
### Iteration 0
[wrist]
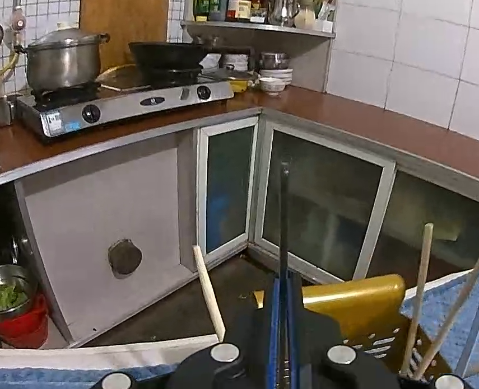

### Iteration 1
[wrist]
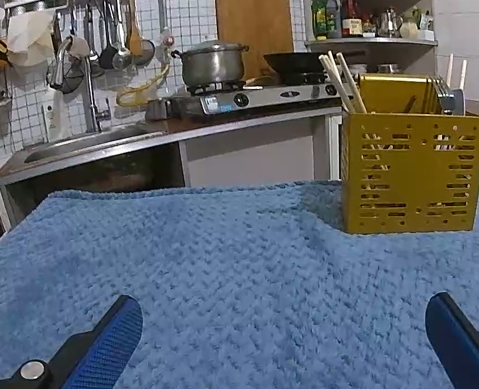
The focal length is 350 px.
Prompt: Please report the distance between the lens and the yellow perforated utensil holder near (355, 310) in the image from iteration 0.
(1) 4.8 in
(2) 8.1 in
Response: 2

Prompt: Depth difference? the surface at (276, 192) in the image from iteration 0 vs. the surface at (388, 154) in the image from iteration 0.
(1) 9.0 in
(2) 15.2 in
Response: 2

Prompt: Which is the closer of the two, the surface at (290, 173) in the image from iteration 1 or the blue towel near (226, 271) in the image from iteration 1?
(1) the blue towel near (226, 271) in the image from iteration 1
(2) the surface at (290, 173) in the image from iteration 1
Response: 1

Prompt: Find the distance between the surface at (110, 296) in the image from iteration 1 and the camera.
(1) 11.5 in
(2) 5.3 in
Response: 1

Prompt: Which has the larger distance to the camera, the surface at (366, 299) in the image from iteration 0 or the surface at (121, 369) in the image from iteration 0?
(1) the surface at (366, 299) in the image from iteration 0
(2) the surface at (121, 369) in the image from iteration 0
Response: 2

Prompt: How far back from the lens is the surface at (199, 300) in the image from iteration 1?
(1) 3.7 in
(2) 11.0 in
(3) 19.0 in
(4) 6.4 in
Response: 2

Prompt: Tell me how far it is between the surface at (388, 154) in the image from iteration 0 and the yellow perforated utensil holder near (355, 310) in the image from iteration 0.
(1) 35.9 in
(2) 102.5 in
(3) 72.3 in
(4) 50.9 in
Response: 1

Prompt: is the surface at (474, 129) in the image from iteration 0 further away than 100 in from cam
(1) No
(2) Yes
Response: 1

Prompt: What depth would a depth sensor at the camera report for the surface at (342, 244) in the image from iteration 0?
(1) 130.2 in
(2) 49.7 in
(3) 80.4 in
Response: 2

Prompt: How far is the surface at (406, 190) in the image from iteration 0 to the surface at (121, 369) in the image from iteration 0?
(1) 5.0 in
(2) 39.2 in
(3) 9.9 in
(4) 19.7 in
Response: 2

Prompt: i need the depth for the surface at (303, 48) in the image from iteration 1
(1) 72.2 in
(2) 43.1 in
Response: 1

